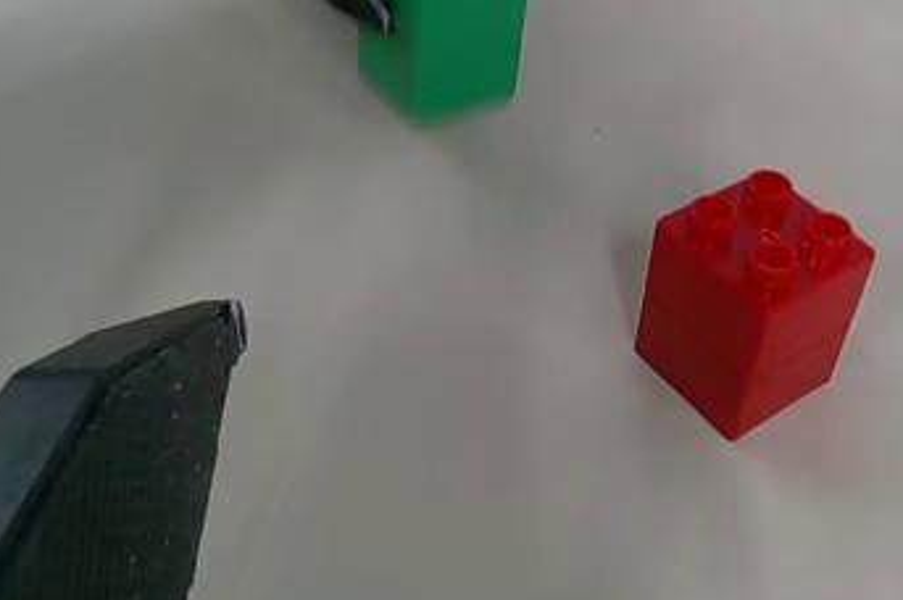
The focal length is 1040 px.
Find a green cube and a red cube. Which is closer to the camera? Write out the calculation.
Green cube: at (448, 59), depth ≈ 26.5 cm
Red cube: at (759, 275), depth ≈ 19.1 cm
Compare the depths: 19.1 < 26.5
Closer: red cube
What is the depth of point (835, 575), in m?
0.19
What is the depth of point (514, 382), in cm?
22.2
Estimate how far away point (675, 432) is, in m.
0.21
